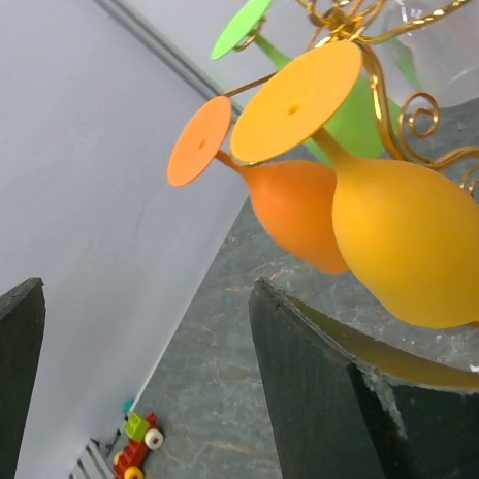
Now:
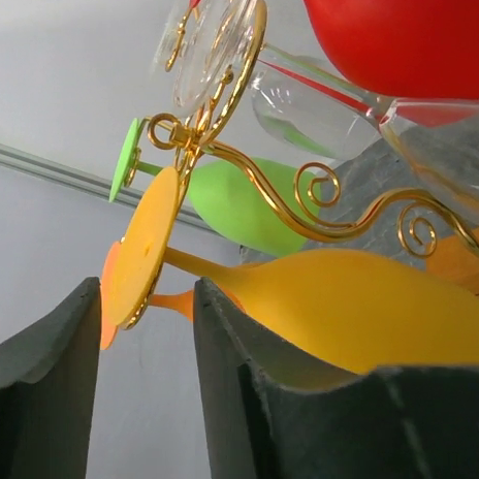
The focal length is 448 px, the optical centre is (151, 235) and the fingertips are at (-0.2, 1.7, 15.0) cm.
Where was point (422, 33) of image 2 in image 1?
out of view
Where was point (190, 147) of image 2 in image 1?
[339, 33]
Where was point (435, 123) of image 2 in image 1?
out of view
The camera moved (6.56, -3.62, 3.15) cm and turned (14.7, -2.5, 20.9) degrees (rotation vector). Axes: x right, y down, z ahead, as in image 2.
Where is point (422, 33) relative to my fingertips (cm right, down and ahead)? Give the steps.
Same point in image 1: out of view, so can't triangulate
Depth by eye ≈ 23.4 cm
Right of the camera ≈ 14.3 cm
Down from the camera ≈ -10.7 cm
From the fingertips = (right, down, depth) - fingertips = (14.3, -10.7, 23.4) - (-0.2, 1.7, 15.0) = (14.5, -12.4, 8.4) cm
Would closing now pinch that exact spot? no
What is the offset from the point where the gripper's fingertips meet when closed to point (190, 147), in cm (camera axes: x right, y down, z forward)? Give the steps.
Same point in image 1: (339, 33)
Lens distortion: small
With the camera's turn undone = (339, 33) rotated by (-14.7, 2.5, -20.9) degrees = (285, 104)
Parallax in x = 285 - 190 = 95 px
Pixels from centre = 285 - 151 = 134 px
Depth = (focal length × move right - pixels from centre × move ahead) / parallax = (448 × 6.56 - 134 × 3.15) / 95 = (2938.88 - 422.1) / 95 = 2516.78 / 95 = 26.5 cm
Right of the camera = (x - centre x) × depth / focal length = (190 - 151) × 26.5 / 448 = 2.3 cm
Down from the camera = (y - centre y) × depth / focal length = (147 - 235) × 26.5 / 448 = -5.2 cm
From the fingertips = (right, down, depth) - fingertips = (2.3, -5.2, 26.5) - (-0.2, 1.7, 15.0) = (2.5, -6.9, 11.5) cm
Would closing now pinch that exact spot? no
